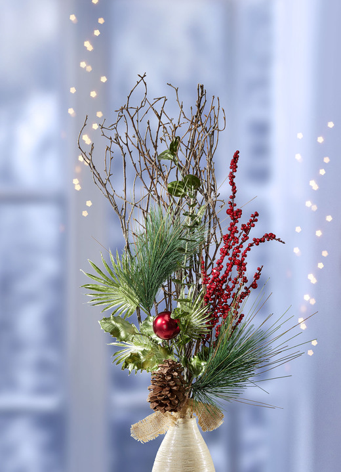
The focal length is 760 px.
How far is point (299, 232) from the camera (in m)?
1.81
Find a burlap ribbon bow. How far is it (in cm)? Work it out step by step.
Pixel: (170, 419)
Endpoints: (130, 430), (220, 411)
Apparent size = sqrt((220 - 130)^2 + (430 - 411)^2) = 92 px
Physical size: about 17.3 cm
Depth = focal length * physical size / apparent size = 760 * 17.3 / 92 = 142.9 cm
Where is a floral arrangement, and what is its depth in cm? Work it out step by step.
Pixel: (180, 264)
Endpoints: (143, 75), (209, 427)
Apparent size = sqrt((209 - 143)^2 + (427 - 75)^2) = 358 px
Physical size: about 65.8 cm
Depth = focal length * physical size / apparent size = 760 * 65.8 / 358 = 139.7 cm
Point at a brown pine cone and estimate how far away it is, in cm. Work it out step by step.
Pixel: (168, 387)
Endpoints: (164, 412), (171, 359)
Apparent size = sqrt((171 - 164)^2 + (412 - 359)^2) = 53 px
Physical size: about 9.4 cm
Depth = focal length * physical size / apparent size = 760 * 9.4 / 53 = 134.8 cm
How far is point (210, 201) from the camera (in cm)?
140.7
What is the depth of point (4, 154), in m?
1.85
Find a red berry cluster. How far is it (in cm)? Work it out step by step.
Pixel: (233, 262)
Endpoints: (217, 335), (238, 151)
Apparent size = sqrt((238 - 217)^2 + (335 - 151)^2) = 185 px
Physical size: about 33.2 cm
Depth = focal length * physical size / apparent size = 760 * 33.2 / 185 = 136.4 cm
